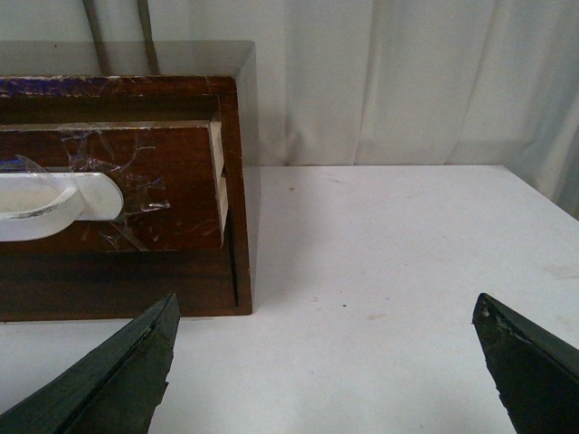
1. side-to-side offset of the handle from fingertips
Around 12.5 centimeters left.
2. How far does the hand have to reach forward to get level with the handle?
Roughly 8.8 centimeters.
